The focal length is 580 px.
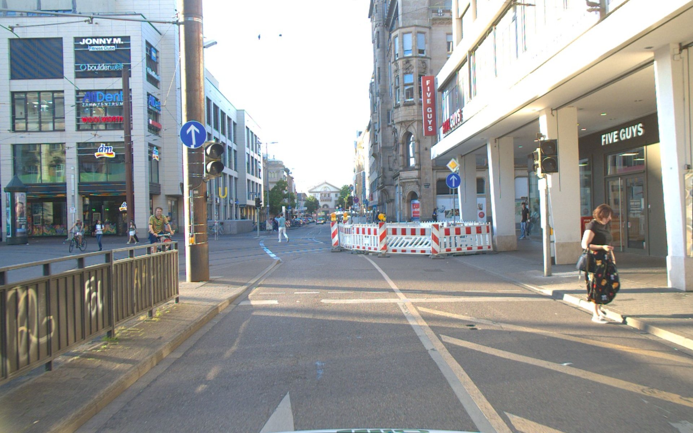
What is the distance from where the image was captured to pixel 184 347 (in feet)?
22.7

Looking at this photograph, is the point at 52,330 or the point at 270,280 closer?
the point at 52,330

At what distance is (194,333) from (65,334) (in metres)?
2.30

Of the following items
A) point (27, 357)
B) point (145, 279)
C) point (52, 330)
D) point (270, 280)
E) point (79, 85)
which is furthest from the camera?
point (79, 85)

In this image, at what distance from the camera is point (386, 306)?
32.2 ft

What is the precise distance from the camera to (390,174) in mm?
62864

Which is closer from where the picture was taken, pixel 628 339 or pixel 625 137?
pixel 628 339

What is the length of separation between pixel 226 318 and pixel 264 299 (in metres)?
1.87

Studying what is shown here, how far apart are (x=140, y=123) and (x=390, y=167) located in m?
25.9

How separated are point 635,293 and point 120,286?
8.28m

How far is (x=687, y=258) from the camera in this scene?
397 inches

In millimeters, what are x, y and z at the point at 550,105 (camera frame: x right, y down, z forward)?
(5380, -2764, 15783)

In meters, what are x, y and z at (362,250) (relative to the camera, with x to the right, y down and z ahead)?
(0.42, 1.44, 23.37)

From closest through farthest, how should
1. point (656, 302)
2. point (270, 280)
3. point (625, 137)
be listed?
point (656, 302) < point (270, 280) < point (625, 137)

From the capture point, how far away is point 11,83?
1995 inches

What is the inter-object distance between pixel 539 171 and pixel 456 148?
11.9 meters

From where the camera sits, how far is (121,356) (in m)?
5.88

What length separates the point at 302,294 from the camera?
1129cm

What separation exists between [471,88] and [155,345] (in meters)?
18.2

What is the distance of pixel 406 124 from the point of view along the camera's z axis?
169ft

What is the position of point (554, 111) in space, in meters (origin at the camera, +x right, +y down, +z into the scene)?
(5.59, -2.66, 16.06)

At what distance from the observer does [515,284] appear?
12.6 metres

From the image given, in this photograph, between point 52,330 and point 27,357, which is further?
point 52,330
